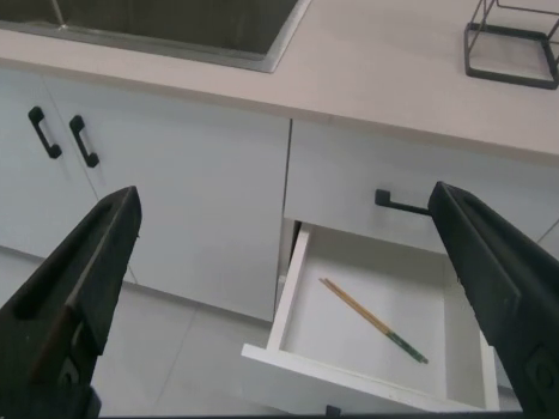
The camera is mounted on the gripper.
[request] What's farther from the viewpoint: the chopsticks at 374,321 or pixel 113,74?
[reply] chopsticks at 374,321
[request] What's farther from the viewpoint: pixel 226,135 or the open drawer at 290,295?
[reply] open drawer at 290,295
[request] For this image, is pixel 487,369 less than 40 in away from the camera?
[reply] yes
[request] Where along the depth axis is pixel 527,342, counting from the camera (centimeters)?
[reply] 8.7
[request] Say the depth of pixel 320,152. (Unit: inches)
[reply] 20.7
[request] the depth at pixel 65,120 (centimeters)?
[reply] 59.8
